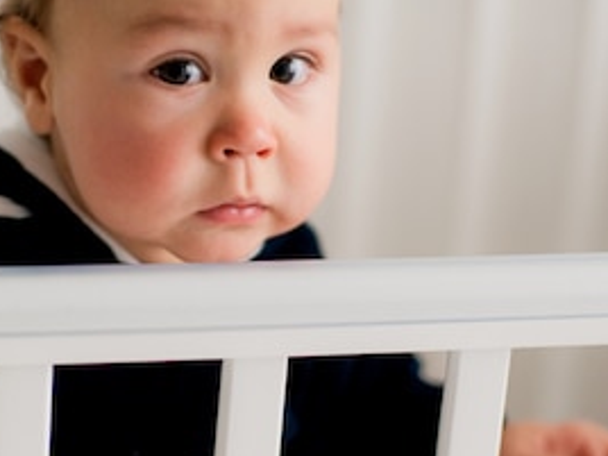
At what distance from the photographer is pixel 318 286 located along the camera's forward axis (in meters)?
0.62

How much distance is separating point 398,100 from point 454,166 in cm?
8

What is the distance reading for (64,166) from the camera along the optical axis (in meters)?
0.82

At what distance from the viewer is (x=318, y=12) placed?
75 cm

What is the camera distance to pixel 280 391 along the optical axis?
630mm

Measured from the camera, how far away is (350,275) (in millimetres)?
620

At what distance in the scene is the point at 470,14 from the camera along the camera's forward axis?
1.52m

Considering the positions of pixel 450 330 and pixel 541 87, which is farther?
pixel 541 87

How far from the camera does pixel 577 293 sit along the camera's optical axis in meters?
0.65

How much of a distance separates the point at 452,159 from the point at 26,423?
1013mm

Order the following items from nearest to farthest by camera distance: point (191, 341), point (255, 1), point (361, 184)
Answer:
point (191, 341) → point (255, 1) → point (361, 184)

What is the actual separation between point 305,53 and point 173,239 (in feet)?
0.33

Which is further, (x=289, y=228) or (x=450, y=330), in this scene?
(x=289, y=228)

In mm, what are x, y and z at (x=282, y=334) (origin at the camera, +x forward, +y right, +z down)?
(620, -8, 38)

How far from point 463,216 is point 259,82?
0.75m

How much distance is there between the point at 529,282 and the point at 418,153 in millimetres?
927

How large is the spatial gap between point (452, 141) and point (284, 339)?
973 mm

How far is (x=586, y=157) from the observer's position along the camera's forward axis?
1503mm

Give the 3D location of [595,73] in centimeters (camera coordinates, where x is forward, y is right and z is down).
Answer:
(147, 24, -13)

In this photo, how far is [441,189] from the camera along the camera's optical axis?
1583 millimetres

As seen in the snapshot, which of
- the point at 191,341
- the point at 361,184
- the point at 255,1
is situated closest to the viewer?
the point at 191,341

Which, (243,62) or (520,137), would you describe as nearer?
(243,62)

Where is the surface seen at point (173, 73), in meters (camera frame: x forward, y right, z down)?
(0.74, -0.06, -0.07)
